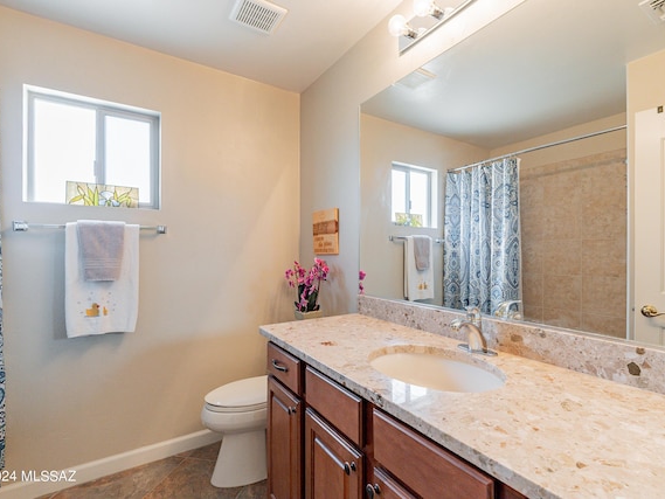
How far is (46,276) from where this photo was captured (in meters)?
1.74

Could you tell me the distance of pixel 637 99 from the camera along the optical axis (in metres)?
0.81

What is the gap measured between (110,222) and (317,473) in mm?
1647

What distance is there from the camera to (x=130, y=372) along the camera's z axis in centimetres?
191

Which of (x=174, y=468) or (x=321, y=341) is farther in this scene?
(x=174, y=468)

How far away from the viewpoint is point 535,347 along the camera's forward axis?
978 mm

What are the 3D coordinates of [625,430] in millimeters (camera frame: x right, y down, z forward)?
(566, 349, 579)

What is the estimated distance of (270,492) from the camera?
4.65 feet

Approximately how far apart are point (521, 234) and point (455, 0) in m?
1.02

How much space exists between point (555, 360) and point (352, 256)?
3.79ft

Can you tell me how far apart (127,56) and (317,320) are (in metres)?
1.90

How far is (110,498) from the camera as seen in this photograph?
5.42 ft

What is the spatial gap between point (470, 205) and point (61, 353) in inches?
86.6

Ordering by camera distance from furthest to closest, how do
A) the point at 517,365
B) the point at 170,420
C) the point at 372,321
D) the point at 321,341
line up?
1. the point at 170,420
2. the point at 372,321
3. the point at 321,341
4. the point at 517,365

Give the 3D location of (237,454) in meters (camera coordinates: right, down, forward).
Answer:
(-0.51, 1.11, 1.73)

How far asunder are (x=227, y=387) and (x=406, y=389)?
1394 mm

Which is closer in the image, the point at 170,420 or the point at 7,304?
the point at 7,304

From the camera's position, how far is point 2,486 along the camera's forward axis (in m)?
1.62

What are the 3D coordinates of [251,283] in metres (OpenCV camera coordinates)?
(-0.57, 0.24, 2.28)

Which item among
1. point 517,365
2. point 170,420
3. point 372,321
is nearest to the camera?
point 517,365

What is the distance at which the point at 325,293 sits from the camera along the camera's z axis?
2161 millimetres

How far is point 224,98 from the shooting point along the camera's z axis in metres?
2.18

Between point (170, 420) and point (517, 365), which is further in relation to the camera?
point (170, 420)
